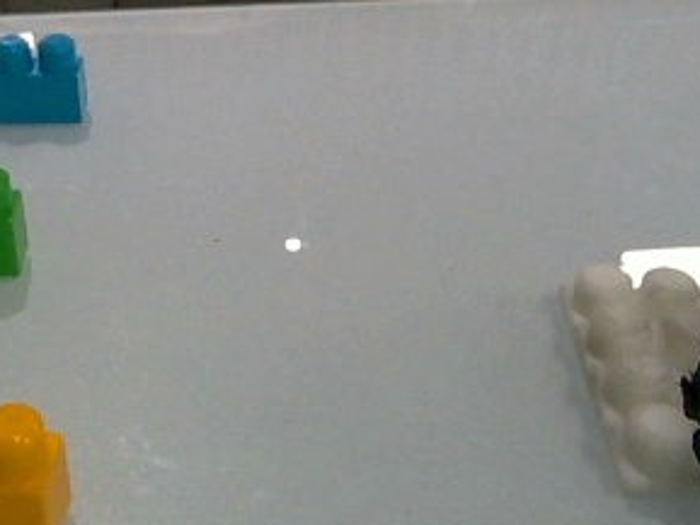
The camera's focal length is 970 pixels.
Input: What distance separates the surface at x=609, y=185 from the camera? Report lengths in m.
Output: approximately 0.644 metres
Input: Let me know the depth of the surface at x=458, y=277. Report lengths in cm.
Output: approximately 55.3 centimetres
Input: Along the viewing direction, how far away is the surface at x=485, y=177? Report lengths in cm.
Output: approximately 64.6 centimetres
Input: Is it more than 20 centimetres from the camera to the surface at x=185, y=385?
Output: yes
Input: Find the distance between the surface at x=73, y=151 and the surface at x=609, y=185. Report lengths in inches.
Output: approximately 13.7 inches
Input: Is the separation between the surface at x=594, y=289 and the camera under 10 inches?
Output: no
